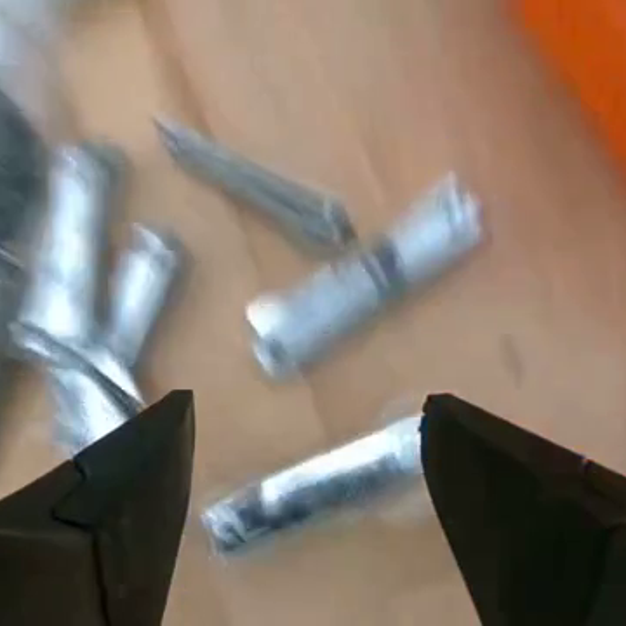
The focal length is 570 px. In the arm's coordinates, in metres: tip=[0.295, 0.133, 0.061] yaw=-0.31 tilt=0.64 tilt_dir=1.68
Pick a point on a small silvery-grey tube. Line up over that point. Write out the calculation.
Small silvery-grey tube: pixel (310, 484)
Where the gripper would land: (346, 423)
Error right in the picture ≈ -0.010 m
Error up in the picture ≈ -0.017 m
Picture right, in the arm's axes = (cos(yaw), sin(yaw)) = (cos(-0.31), sin(-0.31)) = (0.952, -0.305)
Picture up, in the arm's axes = (-sin(yaw), cos(yaw)) = (0.305, 0.952)
Move = error right · picture right + error up · picture up = -0.010 · (0.952, -0.305) + (-0.017) · (0.305, 0.952) = (-0.015, -0.013) m
Goal = tip + move = (0.295, 0.133) + (-0.015, -0.013) = (0.280, 0.120) m
Distance to move = √((-0.015)² + (-0.013)²) = 0.01985 m
Lined up already (within 0.02 m)? 0.01985 < 0.02, so yes
